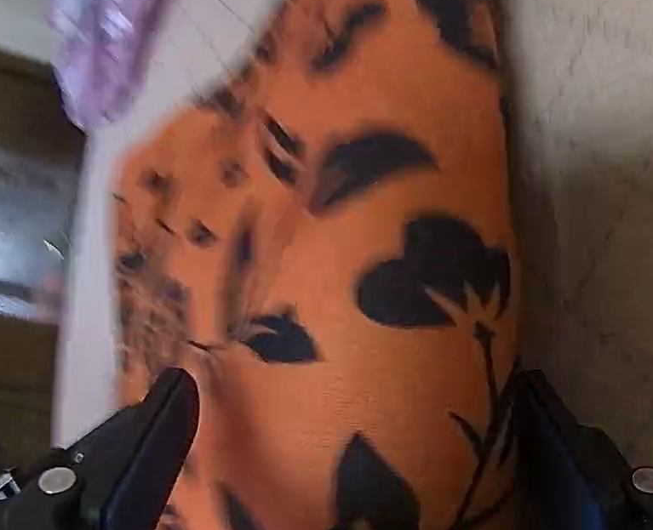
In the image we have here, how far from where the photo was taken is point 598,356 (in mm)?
96

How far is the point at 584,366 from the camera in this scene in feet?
0.320

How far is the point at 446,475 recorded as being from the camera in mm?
84

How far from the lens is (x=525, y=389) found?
0.099m

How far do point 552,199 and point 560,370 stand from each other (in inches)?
1.55

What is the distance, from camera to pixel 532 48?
0.125 meters

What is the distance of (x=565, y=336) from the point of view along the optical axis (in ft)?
0.338

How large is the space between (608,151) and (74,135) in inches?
46.72

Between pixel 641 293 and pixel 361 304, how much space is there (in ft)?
0.183

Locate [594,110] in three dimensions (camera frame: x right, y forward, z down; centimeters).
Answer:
(6.2, 10.7, -3.5)

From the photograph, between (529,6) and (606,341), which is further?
(529,6)

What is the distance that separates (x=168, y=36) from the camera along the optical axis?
0.475m

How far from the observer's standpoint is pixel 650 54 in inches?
3.72

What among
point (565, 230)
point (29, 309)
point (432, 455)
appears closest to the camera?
point (432, 455)

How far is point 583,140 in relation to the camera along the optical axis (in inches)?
4.26

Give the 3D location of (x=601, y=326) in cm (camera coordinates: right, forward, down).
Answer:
(5.6, 9.7, 1.3)

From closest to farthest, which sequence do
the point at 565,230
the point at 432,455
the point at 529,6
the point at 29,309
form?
the point at 432,455
the point at 565,230
the point at 529,6
the point at 29,309

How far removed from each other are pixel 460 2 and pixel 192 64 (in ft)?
1.088

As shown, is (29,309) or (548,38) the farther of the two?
(29,309)

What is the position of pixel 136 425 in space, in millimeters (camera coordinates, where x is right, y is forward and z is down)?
(-37, 94, 31)

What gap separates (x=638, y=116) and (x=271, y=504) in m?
0.111

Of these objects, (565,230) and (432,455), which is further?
(565,230)

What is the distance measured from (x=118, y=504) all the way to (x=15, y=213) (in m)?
1.124
